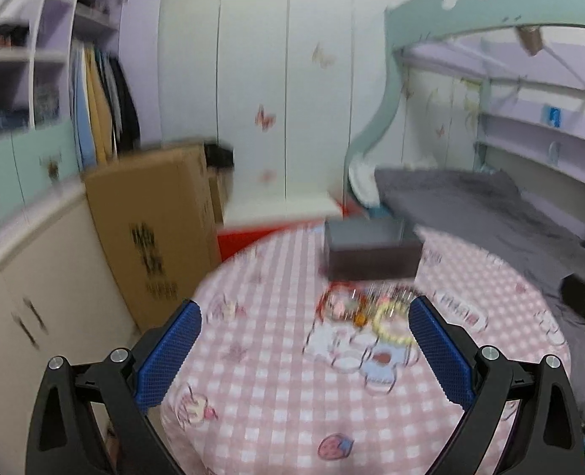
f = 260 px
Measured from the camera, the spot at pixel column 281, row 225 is one thousand three hundred forty-one millimetres away.
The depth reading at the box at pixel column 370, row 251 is three hundred fifty millimetres.
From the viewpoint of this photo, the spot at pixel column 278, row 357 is two hundred seventy millimetres away.
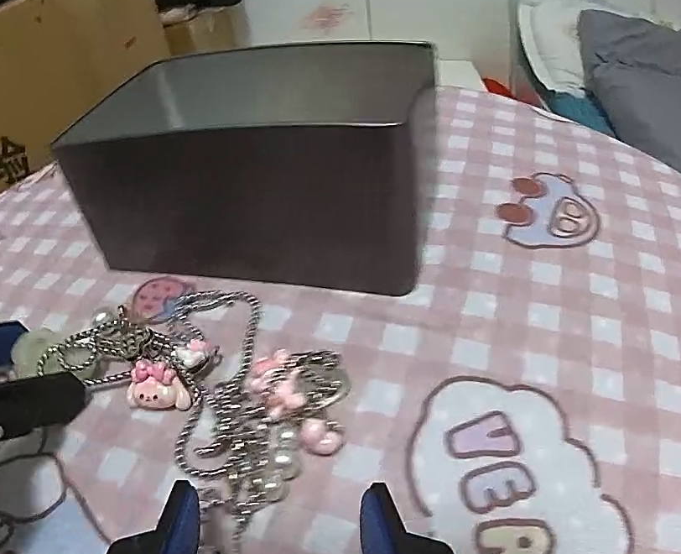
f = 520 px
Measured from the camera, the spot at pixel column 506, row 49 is one thousand two hundred eighty-four millimetres away.
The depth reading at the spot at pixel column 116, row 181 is one hundred eighty-five millimetres.
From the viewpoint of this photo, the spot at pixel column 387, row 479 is one hundred thirty-six millimetres away.
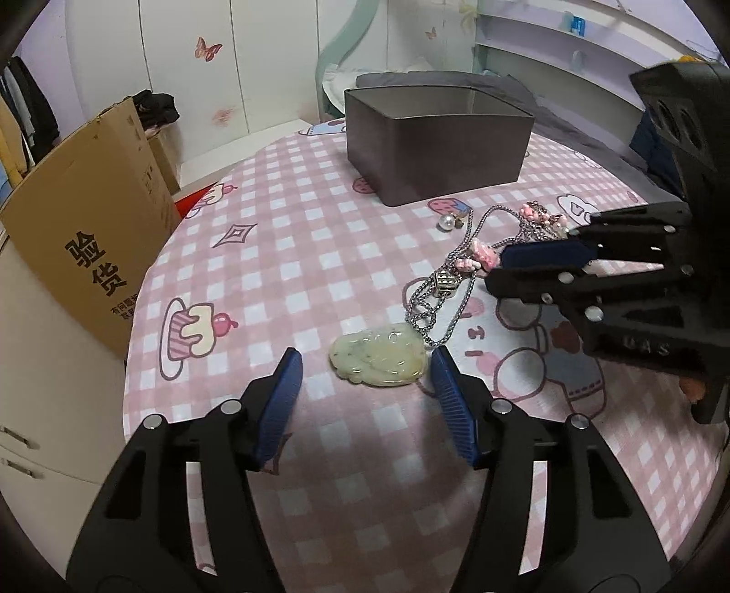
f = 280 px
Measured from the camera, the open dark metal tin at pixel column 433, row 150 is one hundred seventy-three millimetres away.
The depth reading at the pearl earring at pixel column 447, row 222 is one hundred seventy-eight millimetres.
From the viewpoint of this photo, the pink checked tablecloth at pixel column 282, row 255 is one hundred sixty-nine millimetres away.
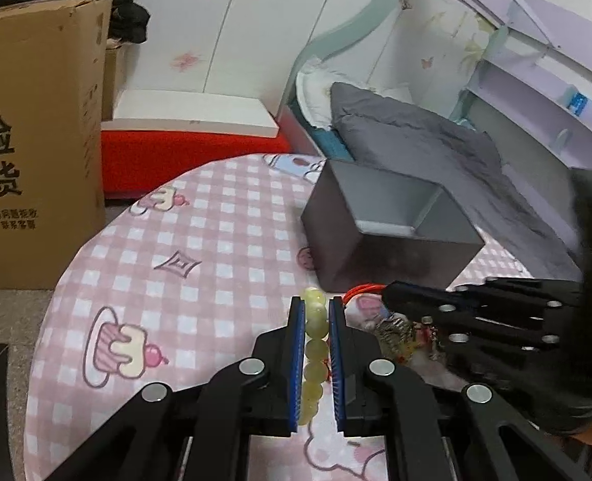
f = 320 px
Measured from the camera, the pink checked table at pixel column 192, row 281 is two hundred fourteen millimetres away.
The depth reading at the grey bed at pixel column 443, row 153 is one thousand two hundred twenty-six millimetres.
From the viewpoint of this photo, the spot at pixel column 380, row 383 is seventy-three millimetres away.
